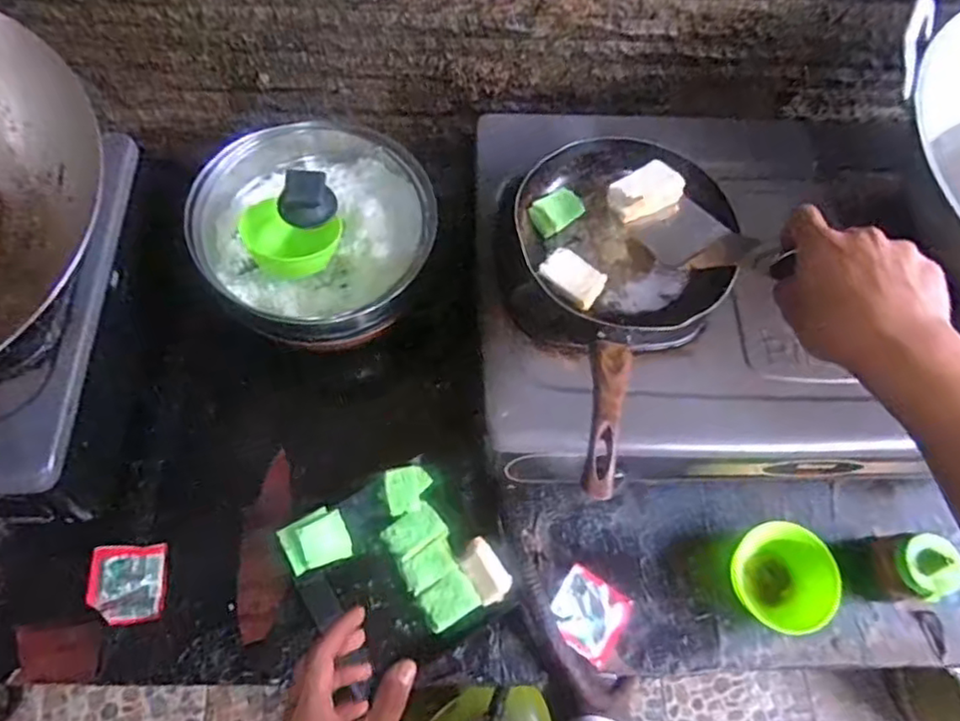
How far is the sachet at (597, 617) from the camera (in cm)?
69.8
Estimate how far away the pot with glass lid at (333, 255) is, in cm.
76.2
